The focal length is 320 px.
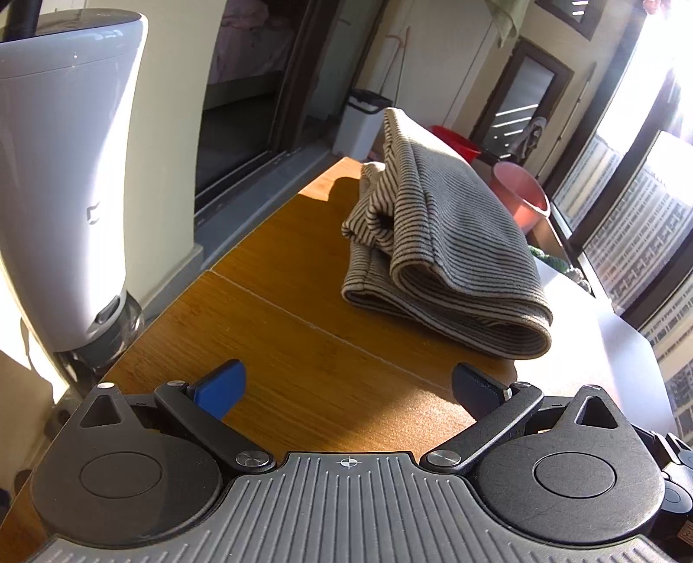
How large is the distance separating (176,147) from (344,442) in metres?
0.60

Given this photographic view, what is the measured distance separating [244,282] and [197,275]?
714mm

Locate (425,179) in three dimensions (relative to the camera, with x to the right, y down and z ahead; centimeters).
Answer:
(5.4, -7.4, 21.1)

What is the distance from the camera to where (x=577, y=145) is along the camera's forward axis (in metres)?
1.61

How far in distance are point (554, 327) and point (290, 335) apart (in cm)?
26.9

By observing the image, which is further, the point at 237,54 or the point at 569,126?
the point at 569,126

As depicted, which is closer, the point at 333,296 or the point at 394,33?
the point at 333,296

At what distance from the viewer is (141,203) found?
0.50 m

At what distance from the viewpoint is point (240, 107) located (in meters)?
1.72

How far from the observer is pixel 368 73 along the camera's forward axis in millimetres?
1739

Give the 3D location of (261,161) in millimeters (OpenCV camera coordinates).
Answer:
(-357, -526, 1264)

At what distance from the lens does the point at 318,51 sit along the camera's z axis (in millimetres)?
1054

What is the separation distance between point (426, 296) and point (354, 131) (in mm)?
1584

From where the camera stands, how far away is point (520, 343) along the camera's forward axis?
0.733 ft

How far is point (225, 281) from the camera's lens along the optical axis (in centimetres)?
19.2

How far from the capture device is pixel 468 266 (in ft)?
0.68

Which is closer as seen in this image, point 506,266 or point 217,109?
point 506,266

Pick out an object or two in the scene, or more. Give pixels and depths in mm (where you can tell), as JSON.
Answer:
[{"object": "wooden table", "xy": [303, 346], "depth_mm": 179}, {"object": "tall white appliance", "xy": [65, 173]}, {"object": "grey striped garment", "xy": [438, 247], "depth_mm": 177}]
